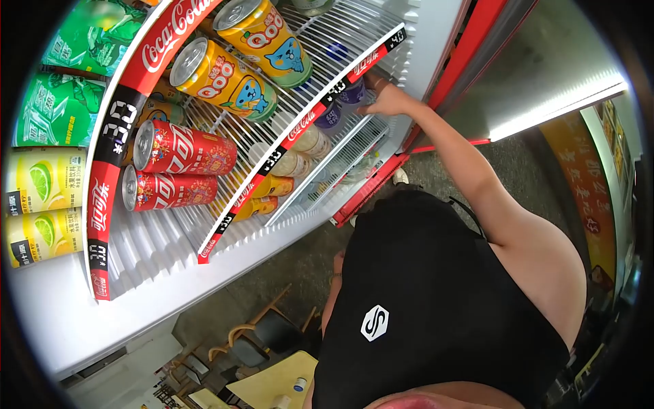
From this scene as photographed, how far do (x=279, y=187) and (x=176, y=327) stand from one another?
346.1 centimetres

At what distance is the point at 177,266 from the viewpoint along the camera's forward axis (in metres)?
0.259

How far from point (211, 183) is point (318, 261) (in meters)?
1.439

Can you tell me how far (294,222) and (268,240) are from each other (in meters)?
0.216

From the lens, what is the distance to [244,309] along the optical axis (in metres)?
1.861

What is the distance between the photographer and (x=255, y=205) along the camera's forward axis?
43.3cm

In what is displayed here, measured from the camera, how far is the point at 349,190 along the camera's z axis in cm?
115.6

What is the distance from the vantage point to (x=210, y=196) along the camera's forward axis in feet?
0.914

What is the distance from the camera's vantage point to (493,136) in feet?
2.927

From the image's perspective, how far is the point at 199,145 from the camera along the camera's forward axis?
20.0cm

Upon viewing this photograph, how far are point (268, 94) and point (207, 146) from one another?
10.0 centimetres

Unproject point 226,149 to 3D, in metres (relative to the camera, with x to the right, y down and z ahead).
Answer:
(-0.136, -0.077, 0.249)

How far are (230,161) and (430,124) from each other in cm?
36.2

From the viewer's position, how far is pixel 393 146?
42.14 inches

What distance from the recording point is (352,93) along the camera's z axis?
1.195 feet

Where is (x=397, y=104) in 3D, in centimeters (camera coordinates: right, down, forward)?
(14.1, -20.8, 37.1)

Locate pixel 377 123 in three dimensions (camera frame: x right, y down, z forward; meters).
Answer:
(0.204, -0.346, 0.801)

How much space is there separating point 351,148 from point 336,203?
1.208 ft
